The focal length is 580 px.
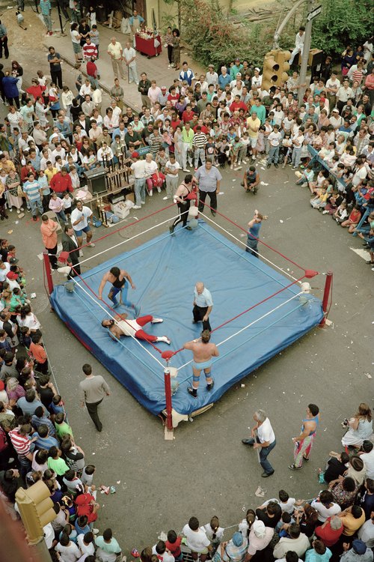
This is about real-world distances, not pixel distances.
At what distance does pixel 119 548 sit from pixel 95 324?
4575 millimetres

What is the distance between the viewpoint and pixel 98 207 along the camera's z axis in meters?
14.1

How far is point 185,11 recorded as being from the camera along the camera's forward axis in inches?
818

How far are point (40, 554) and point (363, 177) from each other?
12206 mm

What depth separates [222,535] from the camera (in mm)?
7797

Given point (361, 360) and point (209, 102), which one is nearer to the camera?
point (361, 360)

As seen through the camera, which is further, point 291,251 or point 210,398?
point 291,251

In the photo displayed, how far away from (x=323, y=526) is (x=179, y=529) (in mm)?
2193

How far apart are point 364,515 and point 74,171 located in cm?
983

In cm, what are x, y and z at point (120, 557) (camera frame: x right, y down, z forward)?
(-88, 363, 768)

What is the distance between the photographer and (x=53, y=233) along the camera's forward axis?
1202 cm

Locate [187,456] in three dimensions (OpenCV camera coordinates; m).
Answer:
(0.01, 2.81, 9.33)

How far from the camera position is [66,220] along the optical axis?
13.9 m

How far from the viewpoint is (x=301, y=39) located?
61.6 feet

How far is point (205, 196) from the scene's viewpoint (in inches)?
548

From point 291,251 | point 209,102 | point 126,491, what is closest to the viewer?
point 126,491

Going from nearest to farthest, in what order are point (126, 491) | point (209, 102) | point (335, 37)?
point (126, 491) → point (209, 102) → point (335, 37)

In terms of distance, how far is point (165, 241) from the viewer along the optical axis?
13.1 meters

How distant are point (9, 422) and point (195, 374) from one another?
116 inches

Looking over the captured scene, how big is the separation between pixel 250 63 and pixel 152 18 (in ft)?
14.3

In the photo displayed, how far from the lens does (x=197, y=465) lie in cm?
920

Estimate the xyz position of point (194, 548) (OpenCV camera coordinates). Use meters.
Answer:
(0.09, 3.41, 7.42)

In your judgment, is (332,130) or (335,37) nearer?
(332,130)
